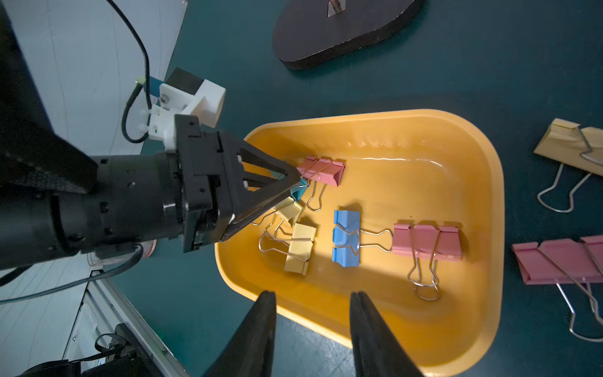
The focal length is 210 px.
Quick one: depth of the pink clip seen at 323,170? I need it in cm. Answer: 24.9 cm
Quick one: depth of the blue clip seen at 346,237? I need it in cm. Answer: 21.6 cm
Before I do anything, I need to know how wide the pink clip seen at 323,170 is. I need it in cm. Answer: 2.8 cm
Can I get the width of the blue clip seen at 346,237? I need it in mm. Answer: 28 mm
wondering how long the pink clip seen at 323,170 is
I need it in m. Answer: 0.053 m
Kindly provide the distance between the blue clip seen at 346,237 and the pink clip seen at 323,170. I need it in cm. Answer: 7.6 cm
